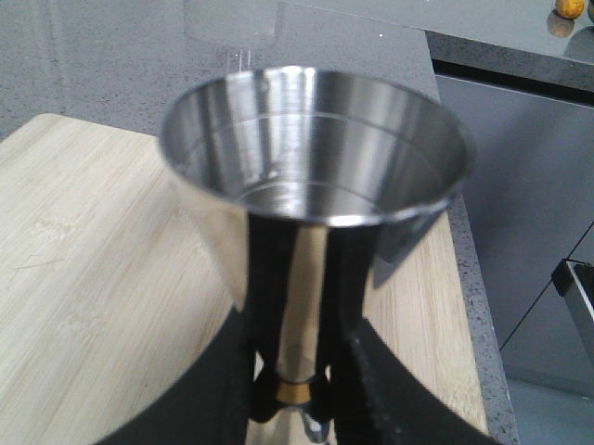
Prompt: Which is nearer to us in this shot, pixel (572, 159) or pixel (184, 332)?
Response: pixel (184, 332)

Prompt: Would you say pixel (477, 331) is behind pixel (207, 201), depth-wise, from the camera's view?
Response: yes

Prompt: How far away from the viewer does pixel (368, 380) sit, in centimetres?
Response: about 7.8cm

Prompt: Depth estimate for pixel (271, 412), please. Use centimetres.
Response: about 6.9cm

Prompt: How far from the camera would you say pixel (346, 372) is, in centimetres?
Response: about 8.5cm

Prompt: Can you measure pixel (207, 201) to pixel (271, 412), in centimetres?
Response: about 3.3cm

